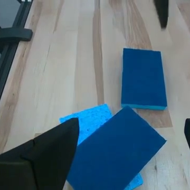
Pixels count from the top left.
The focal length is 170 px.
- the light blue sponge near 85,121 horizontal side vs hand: left
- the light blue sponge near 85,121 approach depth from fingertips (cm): 9.8
